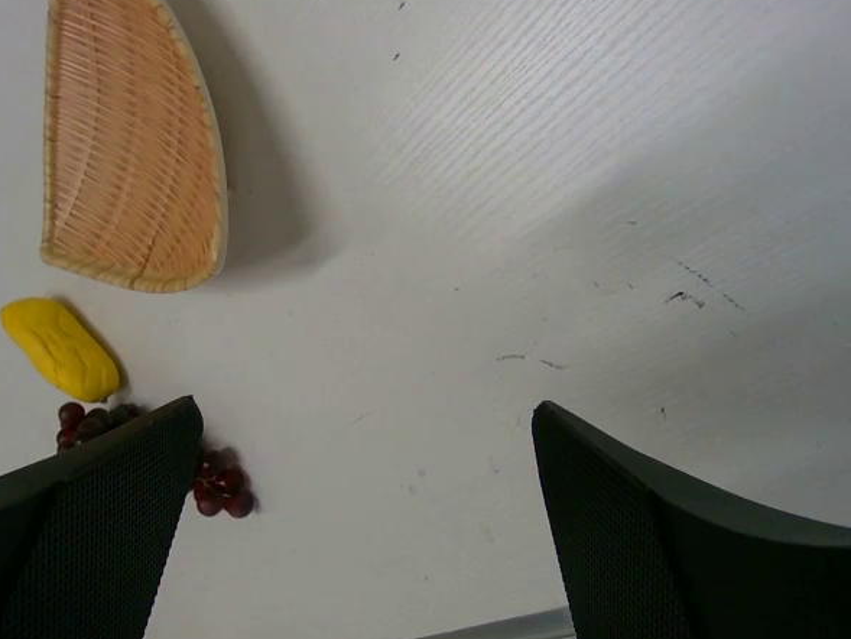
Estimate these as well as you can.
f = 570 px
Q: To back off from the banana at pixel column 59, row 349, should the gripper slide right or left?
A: Right.
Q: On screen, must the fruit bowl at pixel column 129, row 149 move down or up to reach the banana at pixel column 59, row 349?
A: Down.
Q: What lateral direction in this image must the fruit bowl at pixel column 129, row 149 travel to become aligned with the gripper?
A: Right.
